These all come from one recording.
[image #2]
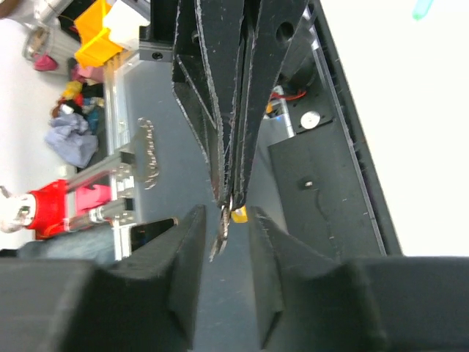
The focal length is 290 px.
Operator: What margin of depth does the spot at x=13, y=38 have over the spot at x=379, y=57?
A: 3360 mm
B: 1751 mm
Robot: B
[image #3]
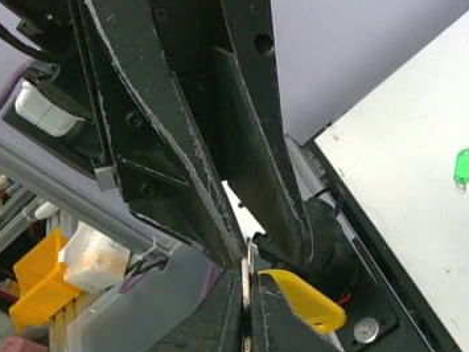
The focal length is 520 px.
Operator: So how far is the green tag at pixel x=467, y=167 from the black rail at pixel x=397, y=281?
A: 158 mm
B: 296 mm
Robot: A
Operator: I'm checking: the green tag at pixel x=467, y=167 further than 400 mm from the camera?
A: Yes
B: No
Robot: A
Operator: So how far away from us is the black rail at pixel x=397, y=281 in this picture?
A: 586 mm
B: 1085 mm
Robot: A
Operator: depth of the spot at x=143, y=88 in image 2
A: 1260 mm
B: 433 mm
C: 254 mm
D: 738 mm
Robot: D
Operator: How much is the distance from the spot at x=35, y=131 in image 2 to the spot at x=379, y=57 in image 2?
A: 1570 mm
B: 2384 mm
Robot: B
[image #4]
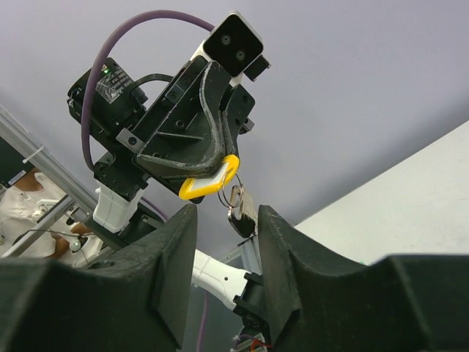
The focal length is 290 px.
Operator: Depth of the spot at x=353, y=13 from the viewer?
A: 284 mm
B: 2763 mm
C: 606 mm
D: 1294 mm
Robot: C
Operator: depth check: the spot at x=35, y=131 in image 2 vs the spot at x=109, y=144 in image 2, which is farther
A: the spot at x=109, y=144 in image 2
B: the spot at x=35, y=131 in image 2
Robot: B
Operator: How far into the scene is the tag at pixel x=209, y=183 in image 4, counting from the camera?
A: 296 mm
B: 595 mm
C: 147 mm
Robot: C
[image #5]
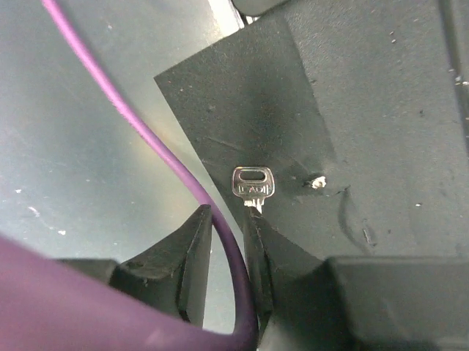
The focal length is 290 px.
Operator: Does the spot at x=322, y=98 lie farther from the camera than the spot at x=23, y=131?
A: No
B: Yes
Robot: A
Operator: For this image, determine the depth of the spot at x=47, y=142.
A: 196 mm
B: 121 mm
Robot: A
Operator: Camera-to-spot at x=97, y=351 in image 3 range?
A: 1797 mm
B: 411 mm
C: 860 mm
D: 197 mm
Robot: C
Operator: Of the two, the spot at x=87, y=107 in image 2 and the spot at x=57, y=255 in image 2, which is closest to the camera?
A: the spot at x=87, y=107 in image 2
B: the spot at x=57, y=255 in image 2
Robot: B
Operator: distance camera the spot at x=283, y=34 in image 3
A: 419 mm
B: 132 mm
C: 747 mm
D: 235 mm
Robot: C
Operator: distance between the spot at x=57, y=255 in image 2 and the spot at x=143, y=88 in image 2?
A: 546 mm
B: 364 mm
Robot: A
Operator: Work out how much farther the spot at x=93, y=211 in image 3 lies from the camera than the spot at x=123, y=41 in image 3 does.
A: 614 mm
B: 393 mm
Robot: A
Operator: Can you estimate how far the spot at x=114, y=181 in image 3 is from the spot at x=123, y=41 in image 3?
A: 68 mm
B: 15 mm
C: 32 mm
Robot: A
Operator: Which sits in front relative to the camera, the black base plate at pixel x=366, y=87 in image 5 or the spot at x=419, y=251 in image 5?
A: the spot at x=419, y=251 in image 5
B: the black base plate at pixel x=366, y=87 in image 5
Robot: B
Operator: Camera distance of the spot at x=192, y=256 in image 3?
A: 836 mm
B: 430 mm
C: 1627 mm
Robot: A
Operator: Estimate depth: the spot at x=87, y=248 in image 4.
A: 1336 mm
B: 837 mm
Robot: A
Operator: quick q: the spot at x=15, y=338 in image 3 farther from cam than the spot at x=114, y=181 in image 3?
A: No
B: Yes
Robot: B
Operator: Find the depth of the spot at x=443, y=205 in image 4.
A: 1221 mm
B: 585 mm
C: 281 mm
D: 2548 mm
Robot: B
